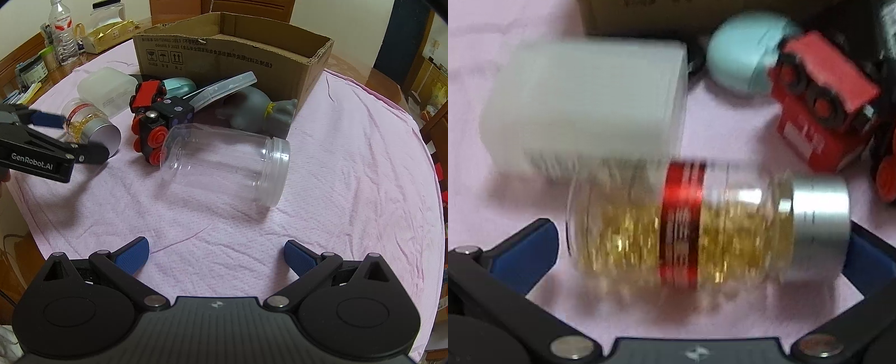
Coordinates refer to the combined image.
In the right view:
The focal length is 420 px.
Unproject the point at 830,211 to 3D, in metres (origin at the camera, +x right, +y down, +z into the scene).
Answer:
(0.048, 0.010, 0.124)

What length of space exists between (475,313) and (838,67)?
0.507 ft

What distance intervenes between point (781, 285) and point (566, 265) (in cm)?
8.8

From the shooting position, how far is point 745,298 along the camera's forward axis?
0.157 m

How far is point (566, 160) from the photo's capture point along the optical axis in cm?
17.1

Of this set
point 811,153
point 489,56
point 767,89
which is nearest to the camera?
point 811,153

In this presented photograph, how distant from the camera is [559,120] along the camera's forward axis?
0.544ft

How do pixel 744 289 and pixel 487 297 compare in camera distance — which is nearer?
pixel 487 297

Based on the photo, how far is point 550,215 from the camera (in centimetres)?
18.4

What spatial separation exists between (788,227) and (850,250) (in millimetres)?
22

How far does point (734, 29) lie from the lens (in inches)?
8.46

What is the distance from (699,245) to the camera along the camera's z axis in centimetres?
13.0

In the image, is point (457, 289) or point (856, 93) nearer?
point (457, 289)

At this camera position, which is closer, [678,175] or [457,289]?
[457,289]

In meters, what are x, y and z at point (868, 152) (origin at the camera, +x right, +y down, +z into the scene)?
(0.093, -0.012, 0.185)

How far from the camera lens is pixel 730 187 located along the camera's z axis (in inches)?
5.31

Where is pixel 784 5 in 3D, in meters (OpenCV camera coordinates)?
(0.067, -0.104, 0.229)

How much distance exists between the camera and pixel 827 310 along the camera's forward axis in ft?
0.496

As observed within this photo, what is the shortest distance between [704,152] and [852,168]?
7.1 cm

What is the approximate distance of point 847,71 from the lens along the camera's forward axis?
6.21 inches

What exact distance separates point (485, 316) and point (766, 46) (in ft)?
0.603

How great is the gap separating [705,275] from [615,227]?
33mm

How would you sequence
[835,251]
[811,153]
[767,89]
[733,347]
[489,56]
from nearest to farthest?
[733,347] → [835,251] → [811,153] → [767,89] → [489,56]
